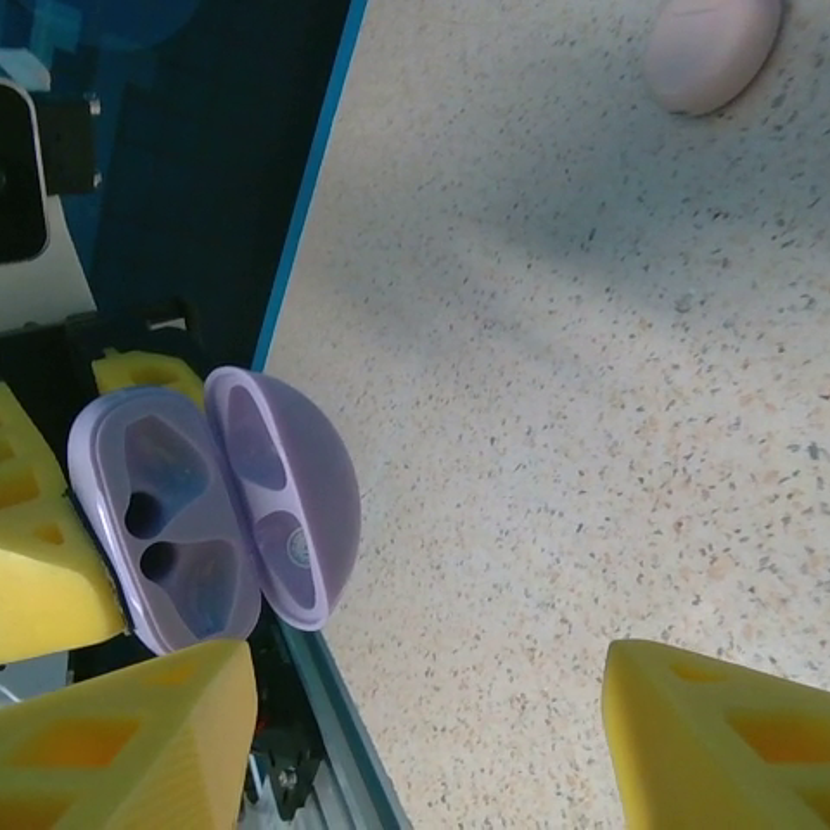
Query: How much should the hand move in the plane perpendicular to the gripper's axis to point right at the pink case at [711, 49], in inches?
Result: Right: 3.8 inches and up: 3.3 inches.
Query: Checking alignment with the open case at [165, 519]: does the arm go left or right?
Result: Left.
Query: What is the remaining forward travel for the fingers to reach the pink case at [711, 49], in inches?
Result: 7.5 inches.
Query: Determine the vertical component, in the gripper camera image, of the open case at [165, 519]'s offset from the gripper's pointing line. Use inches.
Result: Up: 0.3 inches.
